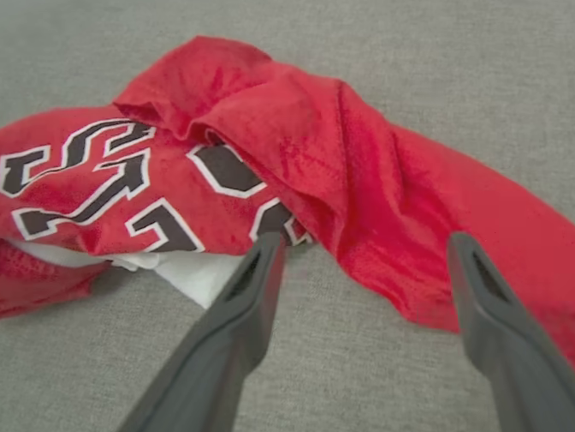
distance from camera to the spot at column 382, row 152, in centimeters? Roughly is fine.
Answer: 18
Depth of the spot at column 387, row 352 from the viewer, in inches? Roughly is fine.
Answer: 7
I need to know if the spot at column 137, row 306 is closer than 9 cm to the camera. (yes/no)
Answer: No.
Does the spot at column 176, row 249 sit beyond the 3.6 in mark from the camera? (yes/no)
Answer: Yes.
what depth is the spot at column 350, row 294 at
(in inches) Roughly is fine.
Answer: 8
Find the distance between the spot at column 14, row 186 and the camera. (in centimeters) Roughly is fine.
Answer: 19
